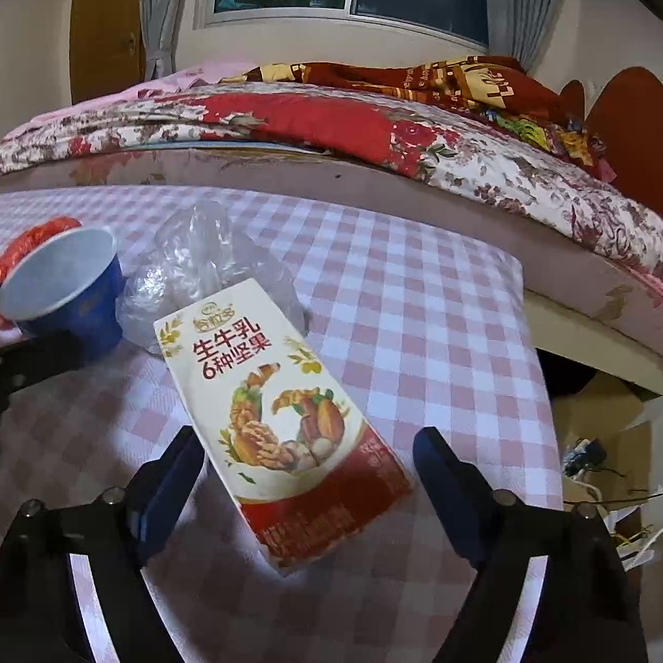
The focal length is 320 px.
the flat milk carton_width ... 1.9 in.
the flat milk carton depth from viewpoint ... 3.9 in.
